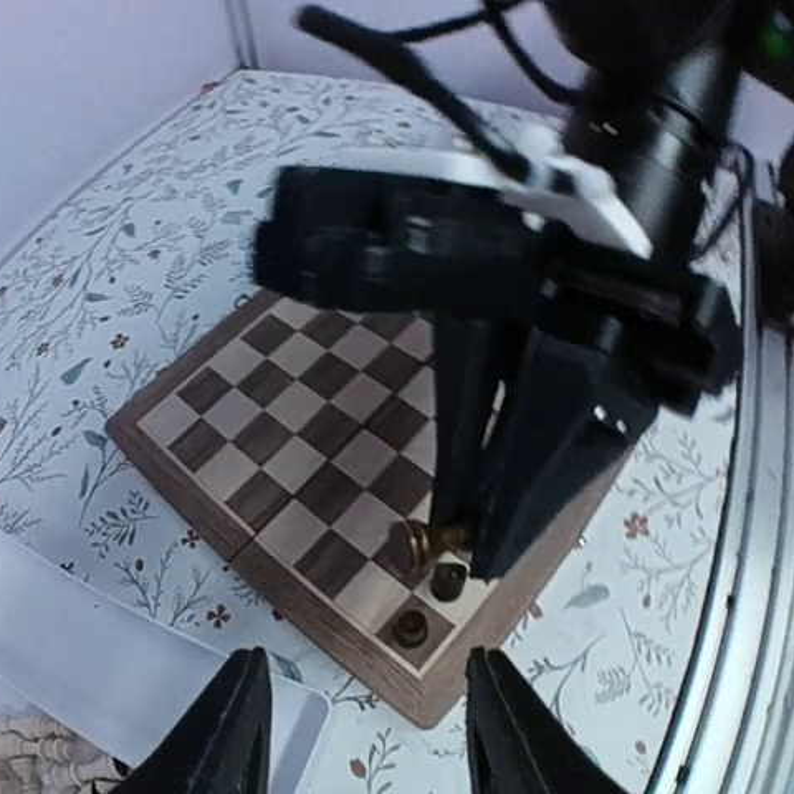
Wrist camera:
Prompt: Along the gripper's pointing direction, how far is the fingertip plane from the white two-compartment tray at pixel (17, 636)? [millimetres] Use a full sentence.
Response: The remaining forward travel before the fingers are even with the white two-compartment tray at pixel (17, 636) is 136 millimetres.

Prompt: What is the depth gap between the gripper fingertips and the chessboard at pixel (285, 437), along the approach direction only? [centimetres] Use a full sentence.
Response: The axial distance from the jaws to the chessboard at pixel (285, 437) is 23.8 centimetres.

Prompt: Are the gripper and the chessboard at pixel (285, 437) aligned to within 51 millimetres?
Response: no

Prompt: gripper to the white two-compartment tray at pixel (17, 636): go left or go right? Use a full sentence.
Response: To line up with the white two-compartment tray at pixel (17, 636), the gripper must shift left.

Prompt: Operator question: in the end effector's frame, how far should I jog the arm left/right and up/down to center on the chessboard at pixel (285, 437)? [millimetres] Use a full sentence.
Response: The sideways and vertical offset from the gripper's axis to the chessboard at pixel (285, 437) is 52 millimetres left and 89 millimetres down.

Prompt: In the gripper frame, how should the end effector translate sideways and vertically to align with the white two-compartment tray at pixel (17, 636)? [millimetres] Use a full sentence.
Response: Aligning the claw with the white two-compartment tray at pixel (17, 636) in the end effector's frame takes 230 millimetres left and 186 millimetres down.

